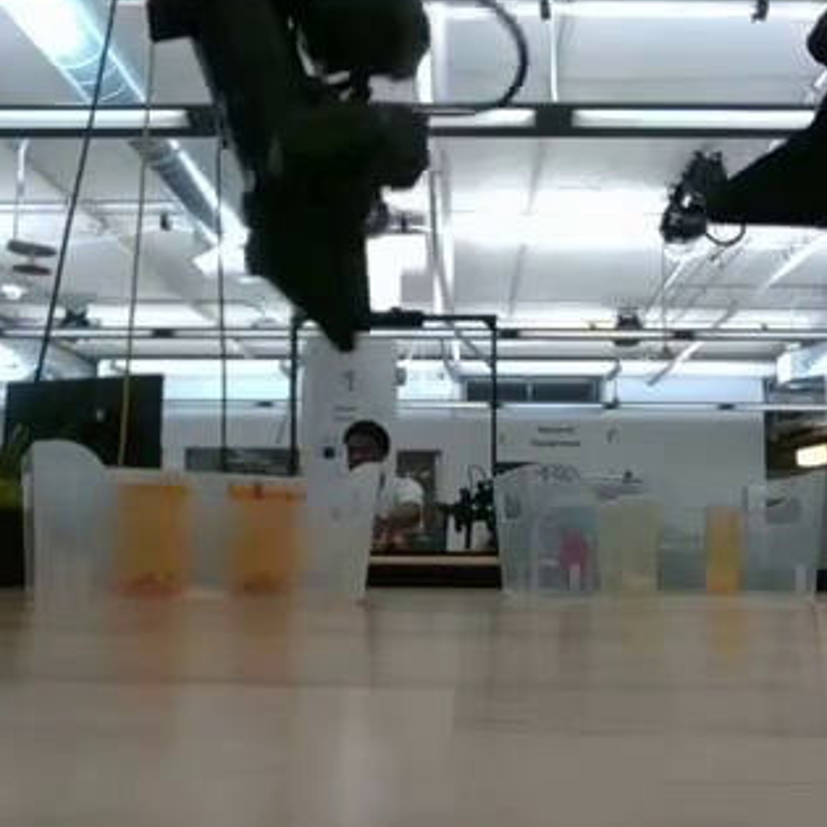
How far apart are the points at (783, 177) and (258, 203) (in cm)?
29.3
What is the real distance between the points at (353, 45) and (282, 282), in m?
0.141
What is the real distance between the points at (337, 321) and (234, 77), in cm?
14.3
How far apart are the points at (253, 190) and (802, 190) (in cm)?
29.8
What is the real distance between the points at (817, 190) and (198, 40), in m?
0.348
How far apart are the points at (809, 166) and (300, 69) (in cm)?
28.4
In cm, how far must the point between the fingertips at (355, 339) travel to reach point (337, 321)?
3.0
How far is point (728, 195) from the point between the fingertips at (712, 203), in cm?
3.1
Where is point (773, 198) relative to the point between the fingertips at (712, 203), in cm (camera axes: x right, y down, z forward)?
2.1, 0.9, -4.0
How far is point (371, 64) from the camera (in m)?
0.514
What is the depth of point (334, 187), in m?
0.436
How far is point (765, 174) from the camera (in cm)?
46.7
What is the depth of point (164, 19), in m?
0.475
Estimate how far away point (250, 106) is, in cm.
46.5
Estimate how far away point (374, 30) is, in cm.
49.4
